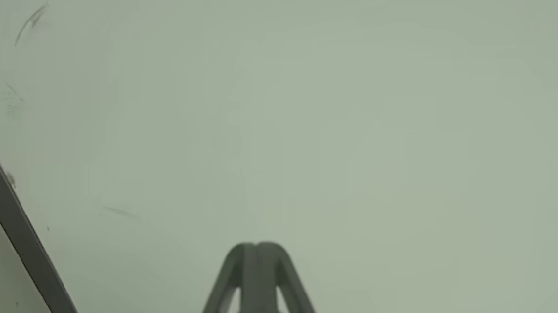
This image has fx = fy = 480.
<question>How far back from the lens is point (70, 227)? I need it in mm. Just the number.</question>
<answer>664</answer>
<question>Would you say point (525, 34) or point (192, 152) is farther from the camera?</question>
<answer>point (192, 152)</answer>
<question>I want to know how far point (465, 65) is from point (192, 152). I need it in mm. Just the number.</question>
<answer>316</answer>
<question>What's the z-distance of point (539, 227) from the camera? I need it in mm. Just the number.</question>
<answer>573</answer>
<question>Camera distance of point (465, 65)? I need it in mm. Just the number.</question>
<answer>486</answer>
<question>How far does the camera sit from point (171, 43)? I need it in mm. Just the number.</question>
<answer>511</answer>
